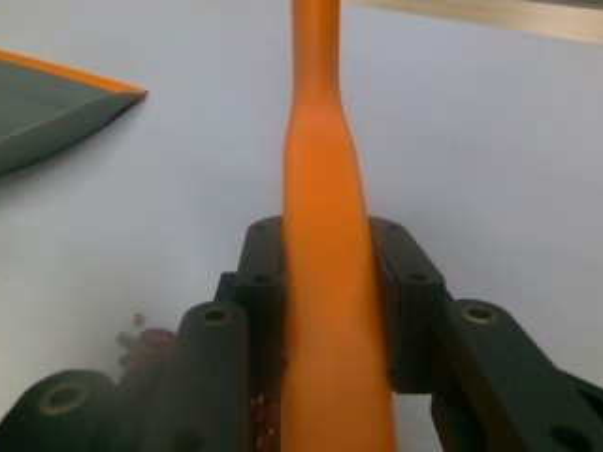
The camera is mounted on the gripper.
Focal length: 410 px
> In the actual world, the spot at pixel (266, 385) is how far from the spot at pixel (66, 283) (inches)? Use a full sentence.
The spot at pixel (66, 283) lies at a distance from the spot at pixel (266, 385) of about 6.0 inches.
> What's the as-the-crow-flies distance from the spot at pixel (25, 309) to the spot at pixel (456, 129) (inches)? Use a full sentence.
The distance from the spot at pixel (25, 309) to the spot at pixel (456, 129) is 9.6 inches.
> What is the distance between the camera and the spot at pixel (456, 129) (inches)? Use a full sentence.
From the viewpoint of this photo, the spot at pixel (456, 129) is 9.5 inches away.
